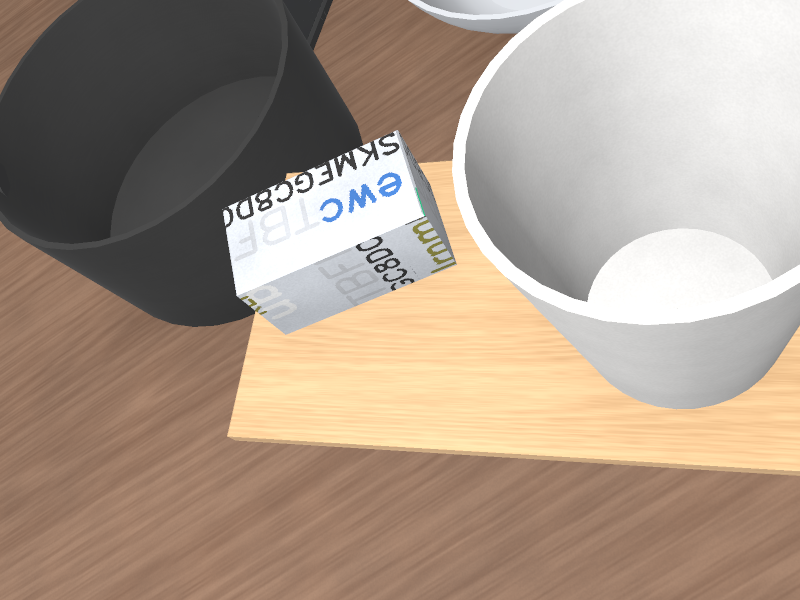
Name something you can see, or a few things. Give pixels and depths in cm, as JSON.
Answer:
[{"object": "pot", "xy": [156, 137], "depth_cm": 49.8}]

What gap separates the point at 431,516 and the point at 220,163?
24.3 centimetres

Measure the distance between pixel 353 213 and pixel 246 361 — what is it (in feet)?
0.256

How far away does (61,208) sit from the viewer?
17.34 inches

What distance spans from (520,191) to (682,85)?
2.02 inches

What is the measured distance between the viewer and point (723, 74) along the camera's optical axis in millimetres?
207

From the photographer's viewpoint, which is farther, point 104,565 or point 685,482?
point 104,565

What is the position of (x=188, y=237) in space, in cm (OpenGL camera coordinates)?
(-9.2, 2.7, -35.2)

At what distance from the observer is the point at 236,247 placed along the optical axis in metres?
0.285

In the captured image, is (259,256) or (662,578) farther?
(662,578)

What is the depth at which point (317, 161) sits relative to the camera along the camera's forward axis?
0.384m

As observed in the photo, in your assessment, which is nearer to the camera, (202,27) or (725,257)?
(725,257)

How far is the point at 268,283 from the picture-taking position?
0.904 ft

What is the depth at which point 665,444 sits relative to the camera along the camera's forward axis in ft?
0.802

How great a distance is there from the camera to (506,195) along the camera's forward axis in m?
0.210

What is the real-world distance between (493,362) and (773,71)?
0.125 metres

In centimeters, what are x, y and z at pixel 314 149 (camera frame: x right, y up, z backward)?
(-4.0, 7.1, -38.0)

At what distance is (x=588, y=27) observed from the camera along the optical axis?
0.201 m
